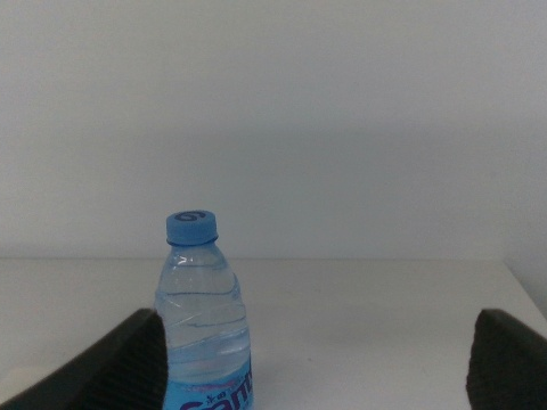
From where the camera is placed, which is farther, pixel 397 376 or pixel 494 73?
pixel 494 73

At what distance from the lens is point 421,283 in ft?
1.960

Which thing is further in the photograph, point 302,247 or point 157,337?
point 302,247

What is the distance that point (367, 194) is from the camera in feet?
2.096

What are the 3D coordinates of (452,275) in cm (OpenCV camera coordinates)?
(21.7, 8.5, 61.8)

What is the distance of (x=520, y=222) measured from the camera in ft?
2.059

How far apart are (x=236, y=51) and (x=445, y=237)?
0.343 metres

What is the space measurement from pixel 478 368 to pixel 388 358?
0.367 metres

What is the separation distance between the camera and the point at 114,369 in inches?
3.59

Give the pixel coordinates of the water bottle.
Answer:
(202,319)

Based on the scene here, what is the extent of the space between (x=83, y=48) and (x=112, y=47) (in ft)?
0.114

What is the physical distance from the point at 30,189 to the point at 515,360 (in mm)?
700

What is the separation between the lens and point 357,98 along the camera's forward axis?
23.73 inches

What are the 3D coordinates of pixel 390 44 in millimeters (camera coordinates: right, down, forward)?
(132, -181, 579)

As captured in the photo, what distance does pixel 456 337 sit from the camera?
485 millimetres

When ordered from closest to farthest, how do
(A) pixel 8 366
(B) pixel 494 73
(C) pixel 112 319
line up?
(A) pixel 8 366 → (C) pixel 112 319 → (B) pixel 494 73

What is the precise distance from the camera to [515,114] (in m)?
0.588

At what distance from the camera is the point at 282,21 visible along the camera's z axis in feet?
1.916
